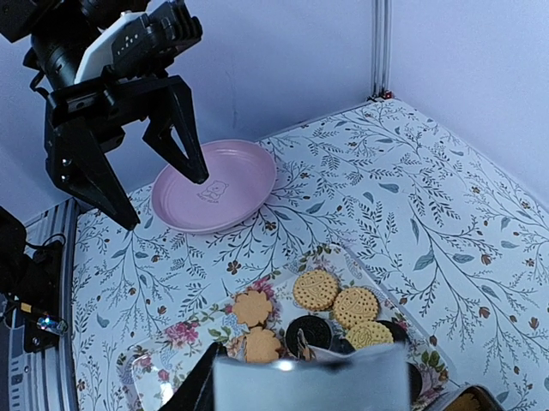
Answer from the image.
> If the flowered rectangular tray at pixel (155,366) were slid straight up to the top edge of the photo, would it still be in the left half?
yes
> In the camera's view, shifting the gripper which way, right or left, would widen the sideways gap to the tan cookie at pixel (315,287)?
left
